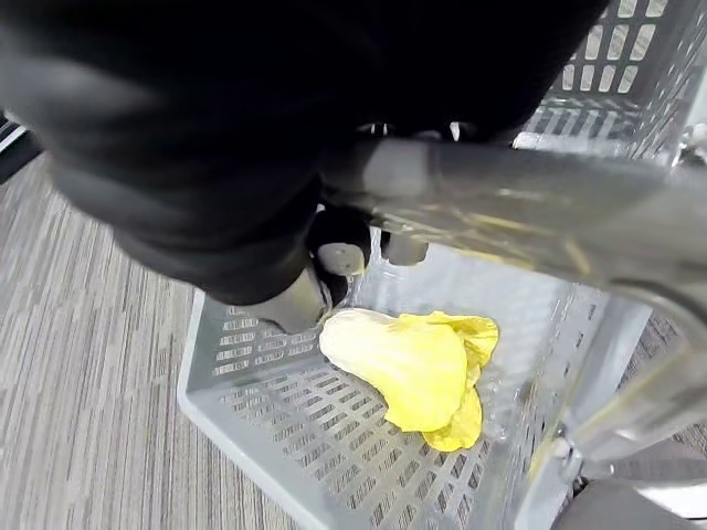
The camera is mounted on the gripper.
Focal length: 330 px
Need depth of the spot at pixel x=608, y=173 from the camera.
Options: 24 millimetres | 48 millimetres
48 millimetres

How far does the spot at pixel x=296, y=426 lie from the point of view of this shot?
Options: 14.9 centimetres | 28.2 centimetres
28.2 centimetres

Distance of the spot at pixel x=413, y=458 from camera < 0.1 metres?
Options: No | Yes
No

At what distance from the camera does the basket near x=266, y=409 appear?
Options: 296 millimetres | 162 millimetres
296 millimetres

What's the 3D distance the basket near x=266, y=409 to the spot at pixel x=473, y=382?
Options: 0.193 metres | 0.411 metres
0.193 metres

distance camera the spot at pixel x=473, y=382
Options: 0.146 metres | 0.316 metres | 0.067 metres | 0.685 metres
0.316 metres

